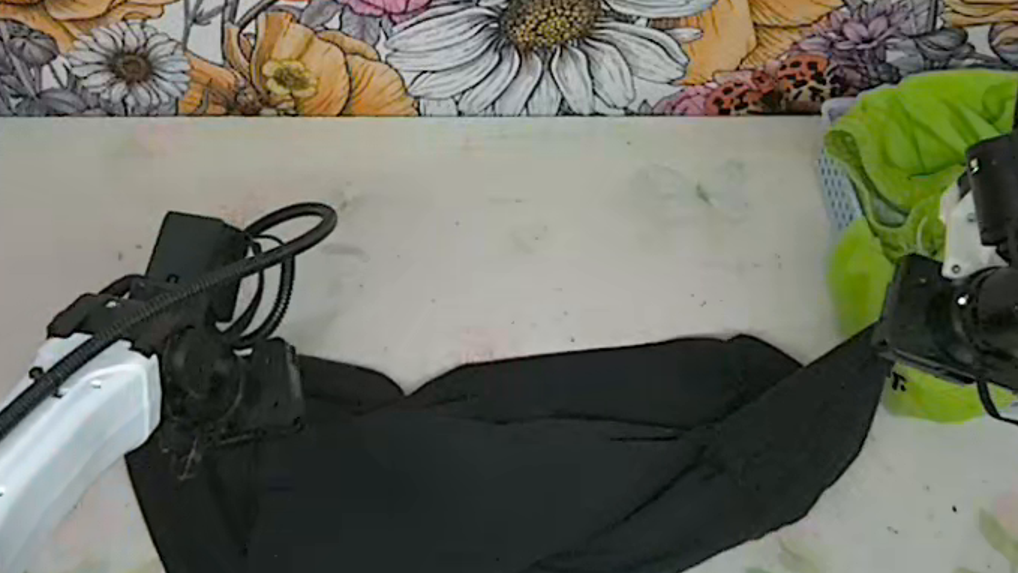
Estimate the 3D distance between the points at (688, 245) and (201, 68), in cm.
54.8
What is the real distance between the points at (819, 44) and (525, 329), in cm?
44.8
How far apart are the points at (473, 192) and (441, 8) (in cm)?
19.3
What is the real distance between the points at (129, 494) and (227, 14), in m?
0.490
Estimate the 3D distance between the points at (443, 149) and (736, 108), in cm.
33.2
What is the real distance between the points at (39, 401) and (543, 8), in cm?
73.2
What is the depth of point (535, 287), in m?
1.125
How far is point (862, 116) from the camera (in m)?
1.094
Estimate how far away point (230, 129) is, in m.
1.274
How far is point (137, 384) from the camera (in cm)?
60.7
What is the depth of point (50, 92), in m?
1.244
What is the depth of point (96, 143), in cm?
124.4
